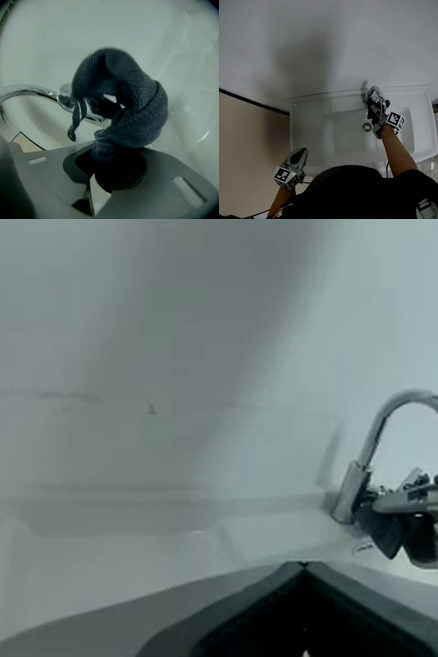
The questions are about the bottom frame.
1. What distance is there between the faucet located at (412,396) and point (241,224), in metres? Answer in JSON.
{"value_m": 0.354}
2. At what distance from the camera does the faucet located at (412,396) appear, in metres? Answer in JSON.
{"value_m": 0.400}
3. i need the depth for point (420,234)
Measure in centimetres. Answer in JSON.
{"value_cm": 42.8}
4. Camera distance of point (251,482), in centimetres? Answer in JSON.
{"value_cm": 49.8}
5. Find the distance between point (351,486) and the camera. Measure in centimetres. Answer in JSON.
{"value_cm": 48.3}
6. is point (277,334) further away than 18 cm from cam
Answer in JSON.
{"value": true}
